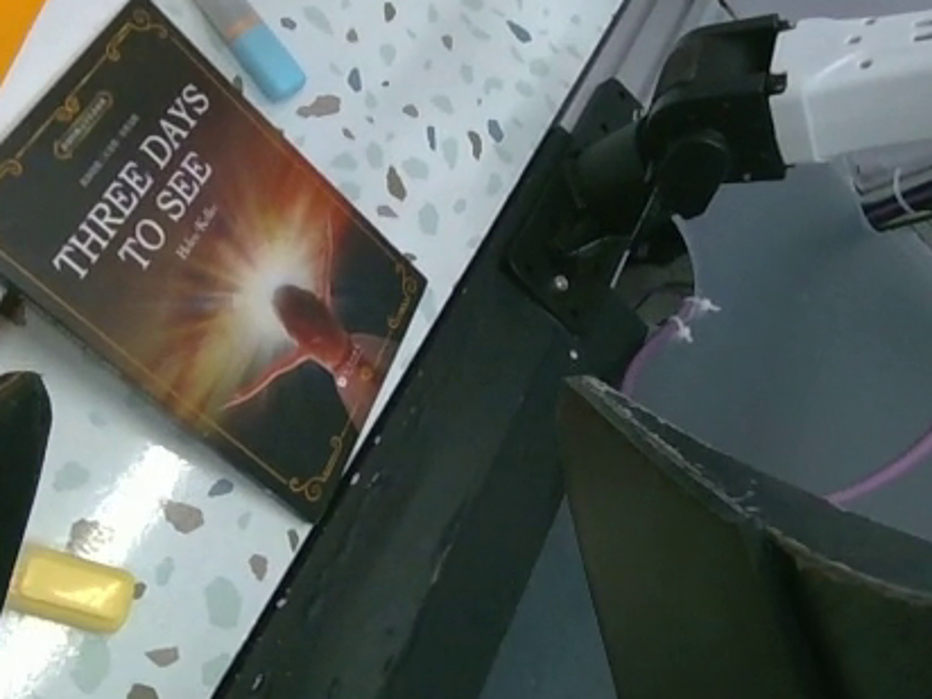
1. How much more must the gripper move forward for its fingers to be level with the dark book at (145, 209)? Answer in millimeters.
about 180 millimeters
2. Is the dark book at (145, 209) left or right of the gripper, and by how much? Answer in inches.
left: 3.0 inches
